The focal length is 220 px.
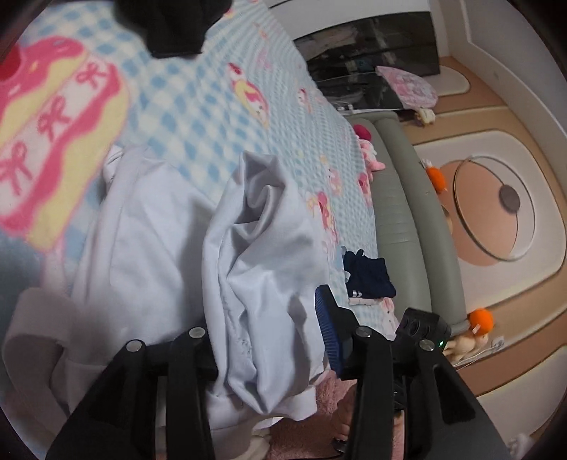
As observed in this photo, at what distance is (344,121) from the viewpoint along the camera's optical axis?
108.7 centimetres

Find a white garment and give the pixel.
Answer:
(149, 248)

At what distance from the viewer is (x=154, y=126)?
0.12 m

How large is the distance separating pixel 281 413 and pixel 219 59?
399mm

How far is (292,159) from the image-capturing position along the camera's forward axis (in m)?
0.41

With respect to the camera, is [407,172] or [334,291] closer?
[334,291]

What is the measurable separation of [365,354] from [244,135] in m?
0.24

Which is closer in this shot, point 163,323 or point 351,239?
point 163,323

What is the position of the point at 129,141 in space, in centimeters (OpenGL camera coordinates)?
(-8.9, 5.6, -10.0)

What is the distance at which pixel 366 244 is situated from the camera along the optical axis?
0.84 meters

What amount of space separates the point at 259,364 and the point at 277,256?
53 mm

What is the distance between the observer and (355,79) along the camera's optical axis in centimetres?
170.3

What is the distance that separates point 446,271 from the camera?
0.88m

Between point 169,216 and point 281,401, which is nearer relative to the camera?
point 281,401

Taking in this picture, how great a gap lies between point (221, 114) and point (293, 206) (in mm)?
170

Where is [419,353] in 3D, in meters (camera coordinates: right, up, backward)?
(0.053, -0.044, -0.061)

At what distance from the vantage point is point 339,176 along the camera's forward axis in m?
0.80

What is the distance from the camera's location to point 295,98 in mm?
628
